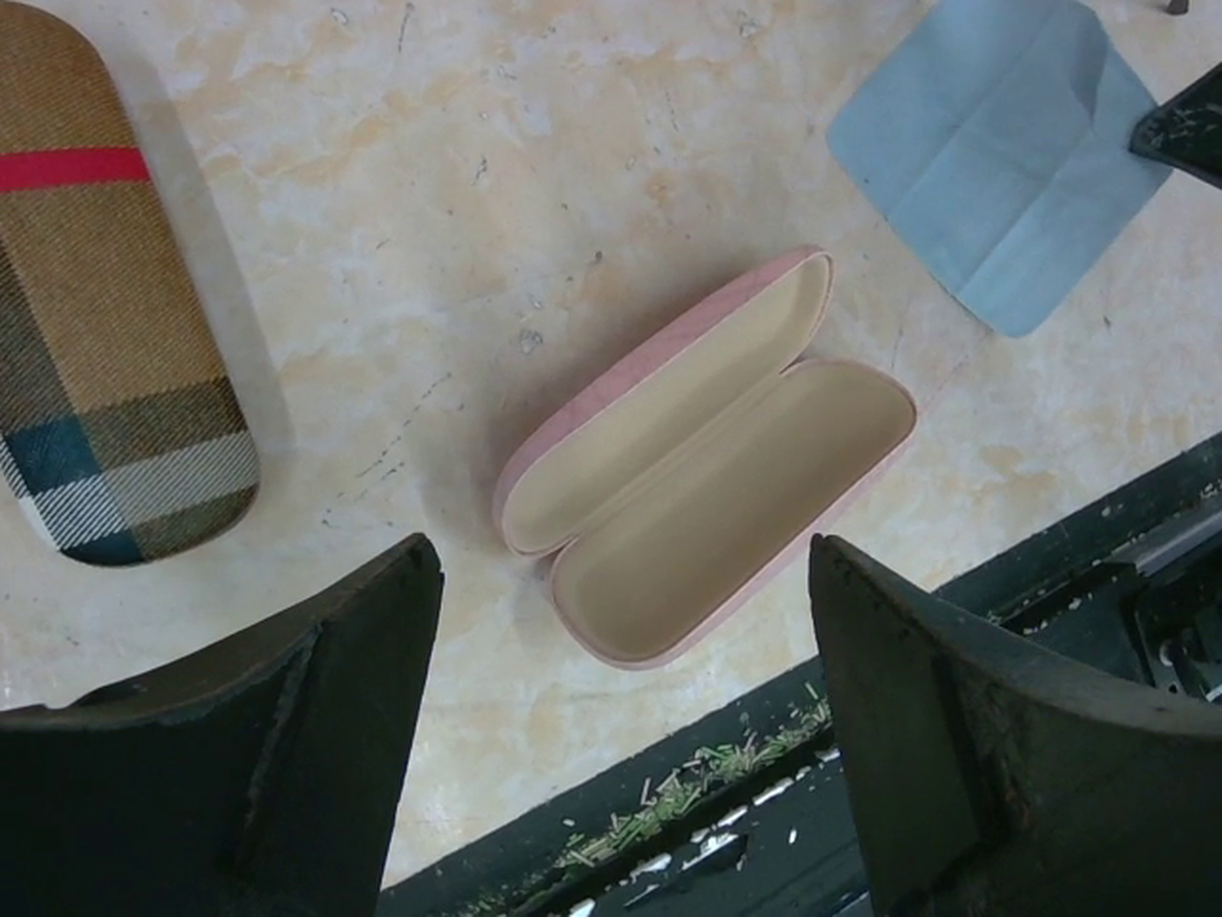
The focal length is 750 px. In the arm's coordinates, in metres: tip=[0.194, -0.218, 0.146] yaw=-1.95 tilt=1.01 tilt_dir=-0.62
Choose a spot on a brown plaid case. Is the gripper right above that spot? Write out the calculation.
Brown plaid case: pixel (128, 463)
Going straight down, the gripper lands at: (509, 545)
Gap right in the image ≈ -0.111 m
Gap up in the image ≈ 0.024 m
Image right, in the arm's axes = (cos(yaw), sin(yaw)) = (cos(-1.95), sin(-1.95)) = (-0.370, -0.929)
Image up, in the arm's axes = (-sin(yaw), cos(yaw)) = (0.929, -0.370)
Move = gap right * image right + gap up * image up = -0.111 * (-0.370, -0.929) + 0.024 * (0.929, -0.370) = (0.063, 0.094) m
Goal = tip + move = (0.194, -0.218) + (0.063, 0.094) = (0.257, -0.124) m
Length of the move = sqrt(0.063^2 + 0.094^2) = 0.113 m
Lined up (within 0.02 m)? 0.113 >= 0.02, so no
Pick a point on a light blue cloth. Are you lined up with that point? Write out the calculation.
Light blue cloth: pixel (986, 134)
Going straight down, the gripper lands at: (509, 545)
Gap right in the image ≈ 0.237 m
Gap up in the image ≈ 0.199 m
Image right, in the arm's axes = (cos(yaw), sin(yaw)) = (cos(-1.95), sin(-1.95)) = (-0.370, -0.929)
Image up, in the arm's axes = (-sin(yaw), cos(yaw)) = (0.929, -0.370)
Move = gap right * image right + gap up * image up = 0.237 * (-0.370, -0.929) + 0.199 * (0.929, -0.370) = (0.097, -0.294) m
Goal = tip + move = (0.194, -0.218) + (0.097, -0.294) = (0.291, -0.512) m
Length of the move = sqrt(0.097^2 + (-0.294)^2) = 0.310 m
Lined up (within 0.02 m)? 0.310 >= 0.02, so no
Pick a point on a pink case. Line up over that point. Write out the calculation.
Pink case: pixel (680, 478)
Going straight down, the gripper lands at: (509, 545)
Gap right in the image ≈ 0.072 m
Gap up in the image ≈ 0.025 m
Image right, in the arm's axes = (cos(yaw), sin(yaw)) = (cos(-1.95), sin(-1.95)) = (-0.370, -0.929)
Image up, in the arm's axes = (-sin(yaw), cos(yaw)) = (0.929, -0.370)
Move = gap right * image right + gap up * image up = 0.072 * (-0.370, -0.929) + 0.025 * (0.929, -0.370) = (-0.003, -0.076) m
Goal = tip + move = (0.194, -0.218) + (-0.003, -0.076) = (0.191, -0.294) m
Length of the move = sqrt((-0.003)^2 + (-0.076)^2) = 0.076 m
Lined up before moving (within 0.02 m)? 0.076 >= 0.02, so no
